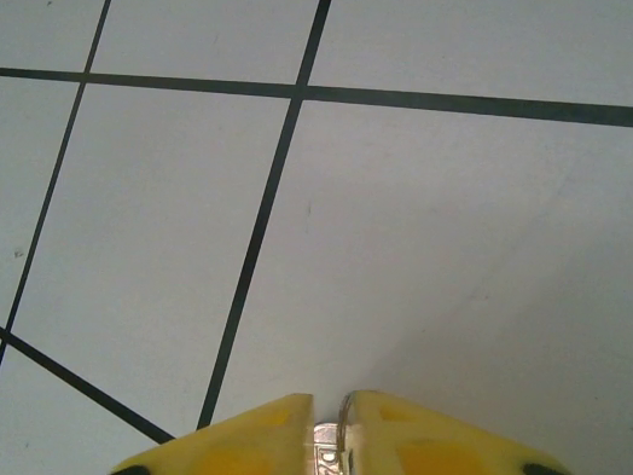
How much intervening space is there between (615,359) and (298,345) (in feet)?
0.214

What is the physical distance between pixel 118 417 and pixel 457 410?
99 mm

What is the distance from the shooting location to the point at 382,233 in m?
0.108

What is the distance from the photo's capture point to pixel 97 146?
168 millimetres

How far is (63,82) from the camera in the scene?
18.6cm

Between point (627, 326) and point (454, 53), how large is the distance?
6.7cm

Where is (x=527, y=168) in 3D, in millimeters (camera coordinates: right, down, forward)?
(42, -14, 95)

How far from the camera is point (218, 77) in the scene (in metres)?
0.144

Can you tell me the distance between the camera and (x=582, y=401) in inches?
3.28

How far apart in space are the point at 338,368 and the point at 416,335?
2.0cm

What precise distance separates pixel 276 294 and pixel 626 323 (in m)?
0.075

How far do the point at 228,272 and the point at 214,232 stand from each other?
0.013 m

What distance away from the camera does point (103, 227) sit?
0.158 meters

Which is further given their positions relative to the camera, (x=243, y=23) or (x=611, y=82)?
(x=243, y=23)

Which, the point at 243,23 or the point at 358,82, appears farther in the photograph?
the point at 243,23

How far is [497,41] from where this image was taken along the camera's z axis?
0.103 m

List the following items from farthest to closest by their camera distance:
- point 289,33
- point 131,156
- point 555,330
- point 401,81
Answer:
point 131,156
point 289,33
point 401,81
point 555,330

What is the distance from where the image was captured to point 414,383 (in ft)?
0.324

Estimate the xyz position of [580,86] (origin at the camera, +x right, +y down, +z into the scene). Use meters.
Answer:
(0.052, -0.030, 0.093)

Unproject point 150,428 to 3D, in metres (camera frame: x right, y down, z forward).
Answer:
(-0.046, 0.053, 0.133)

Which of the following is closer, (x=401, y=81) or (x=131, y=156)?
(x=401, y=81)

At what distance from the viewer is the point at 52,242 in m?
0.171

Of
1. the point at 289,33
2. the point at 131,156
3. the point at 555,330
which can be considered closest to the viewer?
the point at 555,330
